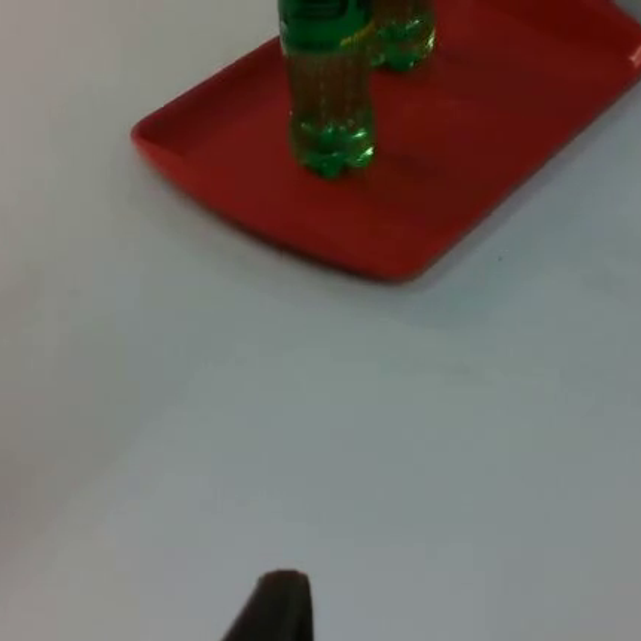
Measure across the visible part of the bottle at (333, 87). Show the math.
Real span: about 5.1 cm
Edges: (290, 88), (367, 87)
Span in pixels = sqrt((367 - 290)^2 + (88 - 87)^2) = 77 px
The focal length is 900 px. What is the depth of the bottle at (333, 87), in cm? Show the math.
Distance = focal length * real span / span in pixels = 900 * 5.1 / 77 = 59.6 cm
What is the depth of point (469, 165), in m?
0.644
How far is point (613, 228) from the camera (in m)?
0.599
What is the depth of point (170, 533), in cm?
45.6
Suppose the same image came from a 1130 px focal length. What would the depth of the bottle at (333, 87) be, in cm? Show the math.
Distance = focal length * real span / span in pixels = 1130 * 5.1 / 77 = 74.8 cm
